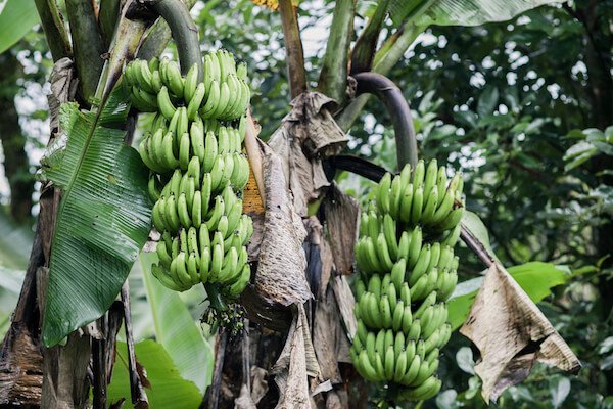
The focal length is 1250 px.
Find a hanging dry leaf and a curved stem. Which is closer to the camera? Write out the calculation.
Hanging dry leaf: at (280, 241), depth ≈ 359.3 cm
Curved stem: at (394, 112), depth ≈ 421.6 cm
Depths: 359.3 < 421.6
Closer to the camera: hanging dry leaf
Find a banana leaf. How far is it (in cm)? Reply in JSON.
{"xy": [92, 216], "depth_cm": 362.7}
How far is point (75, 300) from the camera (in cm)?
356.7
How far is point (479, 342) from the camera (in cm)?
409.1
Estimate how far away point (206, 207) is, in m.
3.40
